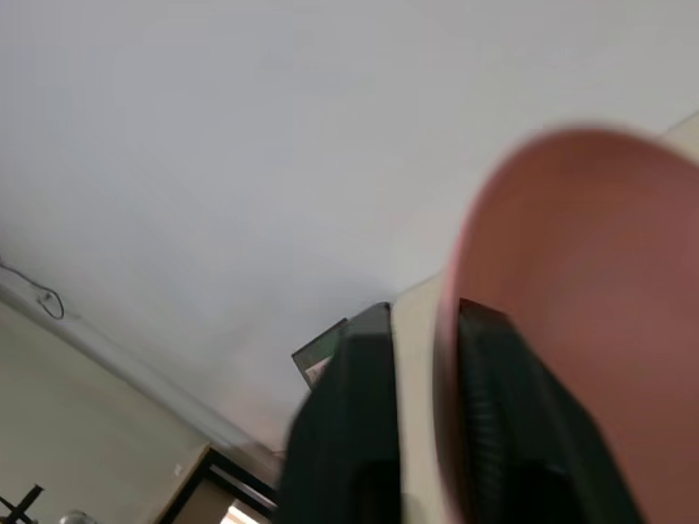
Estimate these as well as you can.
<question>Depth-wise, how much farther is the surface at <382, 50> than the surface at <589, 74> in centimeters? Tell me briefly.</question>
<answer>Something like 8.6 centimeters.</answer>
<question>does the surface at <616, 195> sit further than 20 centimeters away from the lens
Return a boolean.</question>
<answer>False</answer>
<question>The surface at <332, 124> is how far from the camera in centimeters? Answer in a sentence.</question>
<answer>It's 75.0 centimeters away.</answer>
<question>Camera distance of the surface at <382, 57> in centimeters? Tell me briefly.</question>
<answer>Around 63.2 centimeters.</answer>
<question>Please determine how far apart the surface at <616, 195> and the surface at <589, 74> are. I need it in centimeters. Tell me briefly.</question>
<answer>About 45.3 centimeters.</answer>
<question>Depth estimate for the surface at <359, 65>, please. I need it in centimeters. Tell me briefly.</question>
<answer>About 65.4 centimeters.</answer>
<question>Tell me if the surface at <346, 91> is nearer to the camera than 40 centimeters. Return a boolean.</question>
<answer>False</answer>
